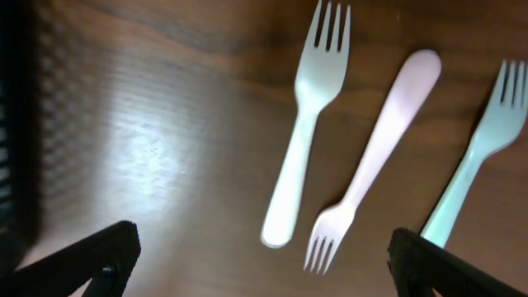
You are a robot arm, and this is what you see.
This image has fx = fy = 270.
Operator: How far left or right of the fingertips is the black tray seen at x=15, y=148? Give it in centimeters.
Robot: 14.8 cm left.
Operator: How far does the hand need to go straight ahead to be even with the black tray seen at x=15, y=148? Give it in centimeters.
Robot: ~7.1 cm.
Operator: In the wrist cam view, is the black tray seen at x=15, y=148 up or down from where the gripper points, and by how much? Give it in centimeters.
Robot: 0.4 cm up.
